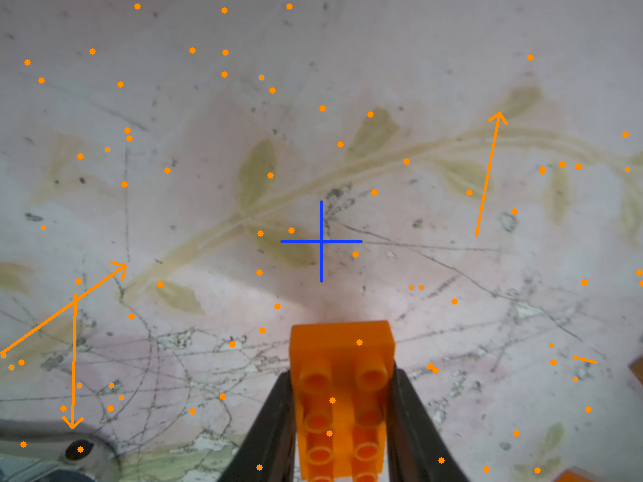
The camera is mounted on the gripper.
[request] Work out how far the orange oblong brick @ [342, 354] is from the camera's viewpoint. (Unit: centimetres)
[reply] 8.0
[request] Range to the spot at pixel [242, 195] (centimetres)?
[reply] 10.4
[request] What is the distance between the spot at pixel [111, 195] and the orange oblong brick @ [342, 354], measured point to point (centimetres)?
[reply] 9.6
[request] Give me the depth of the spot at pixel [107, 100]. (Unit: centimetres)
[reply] 9.1
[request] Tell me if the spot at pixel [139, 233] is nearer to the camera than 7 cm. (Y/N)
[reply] N.
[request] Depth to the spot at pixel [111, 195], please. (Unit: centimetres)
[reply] 10.2
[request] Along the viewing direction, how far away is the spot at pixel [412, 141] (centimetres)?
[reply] 10.0
